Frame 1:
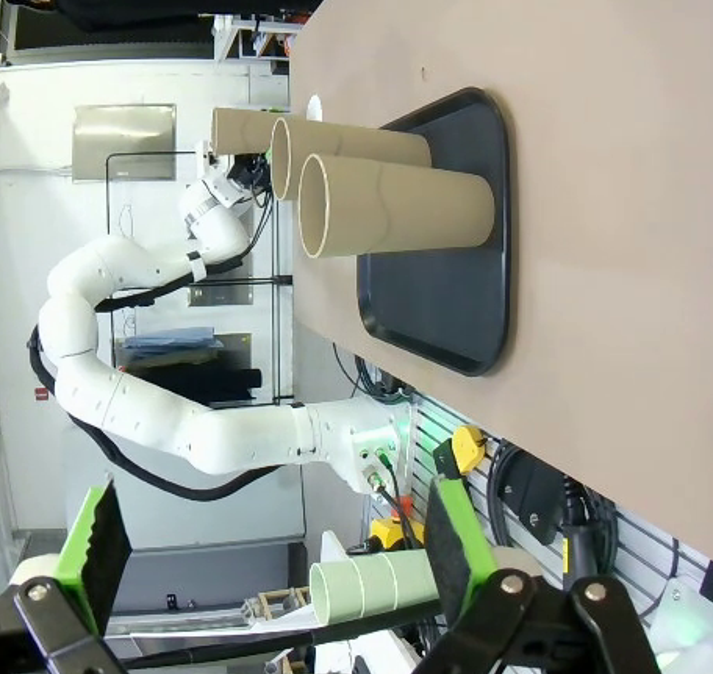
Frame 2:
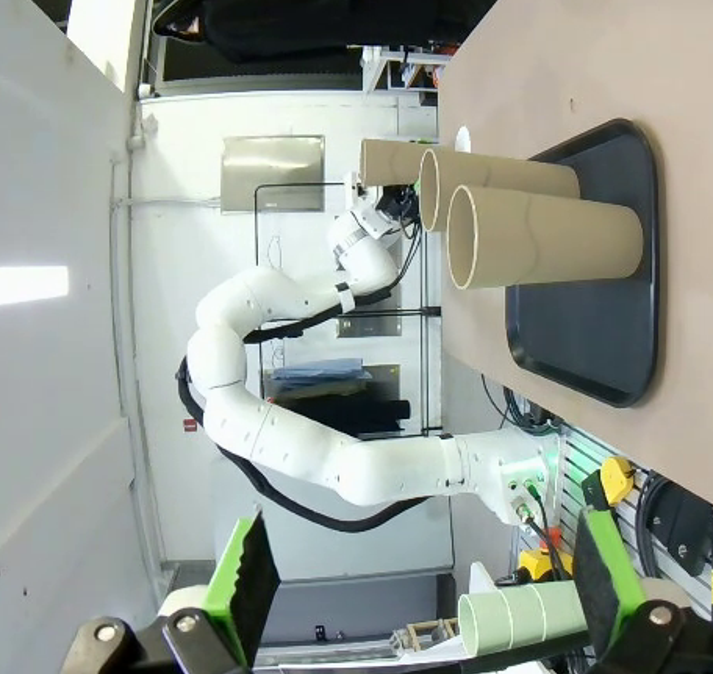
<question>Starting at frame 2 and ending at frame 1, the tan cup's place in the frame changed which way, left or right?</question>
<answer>left</answer>
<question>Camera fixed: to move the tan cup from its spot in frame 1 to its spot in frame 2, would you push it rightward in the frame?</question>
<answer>yes</answer>
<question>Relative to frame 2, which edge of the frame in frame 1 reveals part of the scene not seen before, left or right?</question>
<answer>right</answer>
